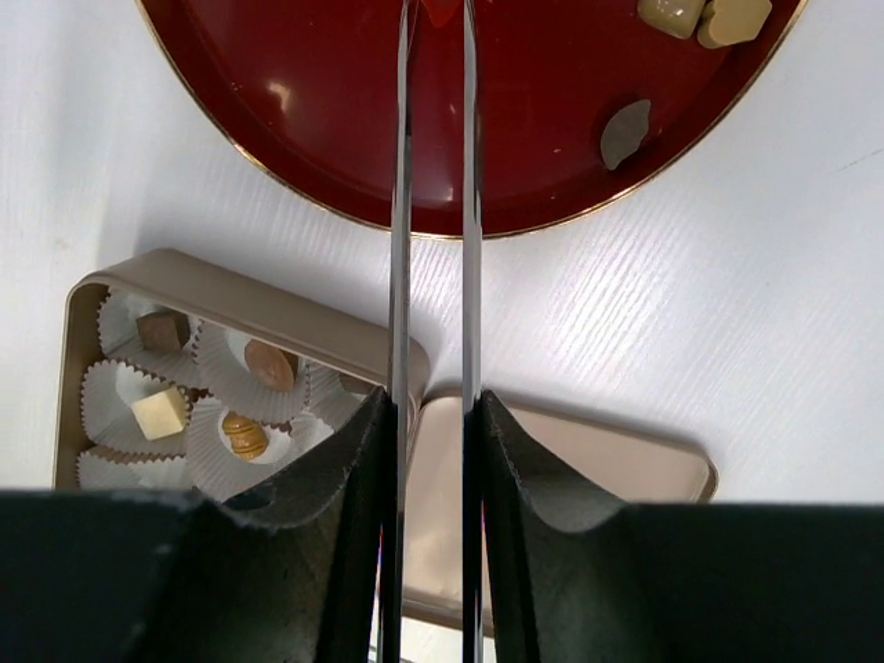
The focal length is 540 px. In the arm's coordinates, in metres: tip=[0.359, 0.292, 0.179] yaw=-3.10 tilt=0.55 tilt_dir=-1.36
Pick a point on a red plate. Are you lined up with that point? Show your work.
Red plate: pixel (293, 76)
Spot straight below the gripper: (469, 270)
Offset right in the image ≈ -0.088 m
Offset up in the image ≈ 0.097 m
Image right, in the arm's axes = (cos(yaw), sin(yaw)) = (cos(-3.10), sin(-3.10)) = (-0.999, -0.042)
Image up, in the arm's axes = (-sin(yaw), cos(yaw)) = (0.042, -0.999)
Move = offset right × image right + offset up × image up = -0.088 × (-0.999, -0.042) + 0.097 × (0.042, -0.999) = (0.092, -0.093) m
Goal = tip + move = (0.359, 0.292) + (0.092, -0.093) = (0.451, 0.199) m
Length of the move = √(0.092² + (-0.093)²) = 0.131 m
Lined up (within 0.02 m)? 0.131 ≥ 0.02, so no
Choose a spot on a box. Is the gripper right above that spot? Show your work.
Box: pixel (640, 466)
Spot straight below the gripper: (469, 270)
Offset right in the image ≈ 0.107 m
Offset up in the image ≈ -0.120 m
Image right, in the arm's axes = (cos(yaw), sin(yaw)) = (cos(-3.10), sin(-3.10)) = (-0.999, -0.042)
Image up, in the arm's axes = (-sin(yaw), cos(yaw)) = (0.042, -0.999)
Move = offset right × image right + offset up × image up = 0.107 × (-0.999, -0.042) + (-0.120) × (0.042, -0.999) = (-0.112, 0.115) m
Goal = tip + move = (0.359, 0.292) + (-0.112, 0.115) = (0.247, 0.407) m
Length of the move = √((-0.112)² + 0.115²) = 0.161 m
Lined up (within 0.02 m)? 0.161 ≥ 0.02, so no
